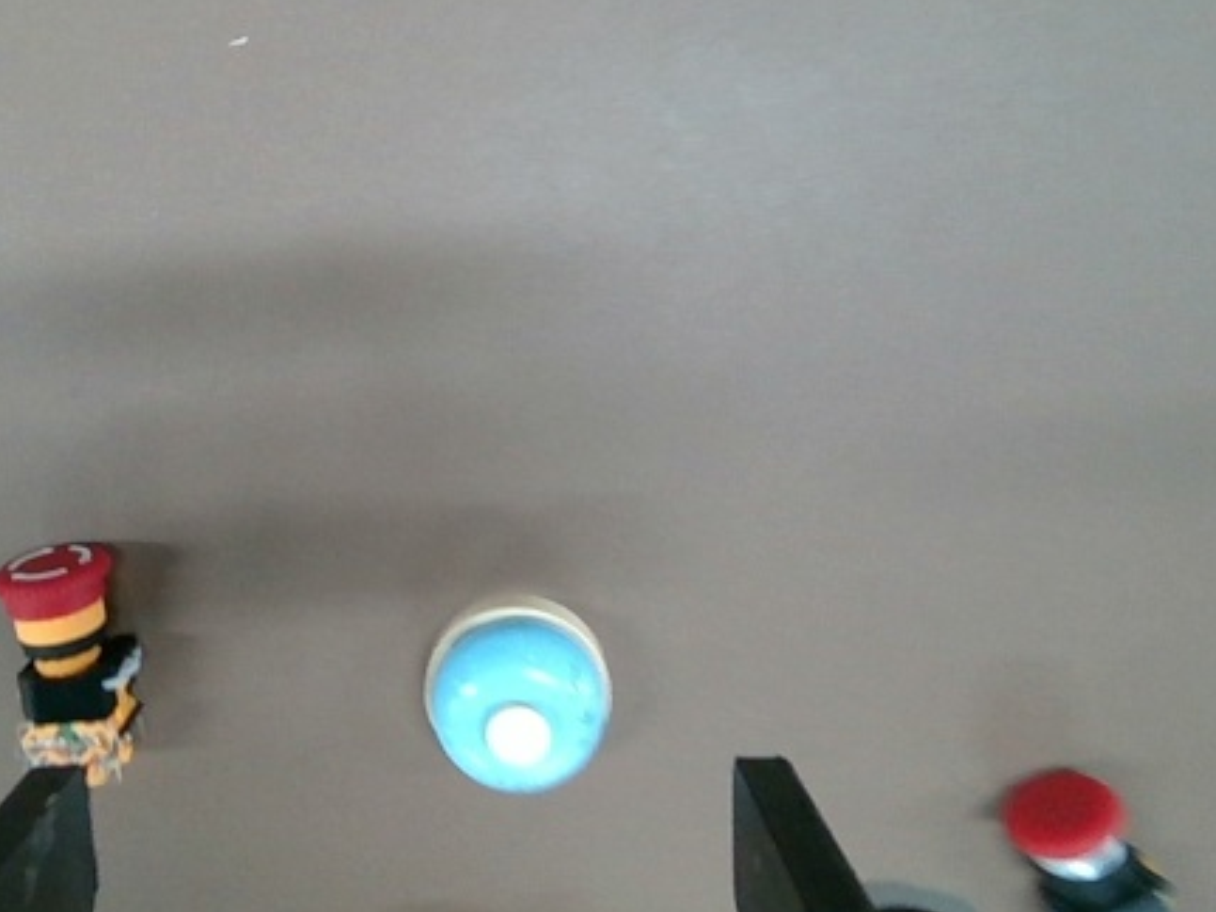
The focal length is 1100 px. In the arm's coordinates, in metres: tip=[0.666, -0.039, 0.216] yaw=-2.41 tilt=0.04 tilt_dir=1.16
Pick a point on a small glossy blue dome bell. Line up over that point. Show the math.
Small glossy blue dome bell: pixel (517, 676)
Spot straight below the gripper: (468, 472)
Offset right in the picture ≈ 0.016 m
Offset up in the picture ≈ -0.061 m
Picture right, in the arm's axes = (cos(yaw), sin(yaw)) = (cos(-2.41), sin(-2.41)) = (-0.744, -0.668)
Picture up, in the arm's axes = (-sin(yaw), cos(yaw)) = (0.668, -0.744)
Move = offset right × picture right + offset up × picture up = 0.016 × (-0.744, -0.668) + (-0.061) × (0.668, -0.744) = (-0.053, 0.035) m
Target = tip + move = (0.666, -0.039) + (-0.053, 0.035) = (0.613, -0.004) m
Distance to move = √((-0.053)² + 0.035²) = 0.064 m
Lined up before moving (within 0.02 m)? 0.064 ≥ 0.02, so no
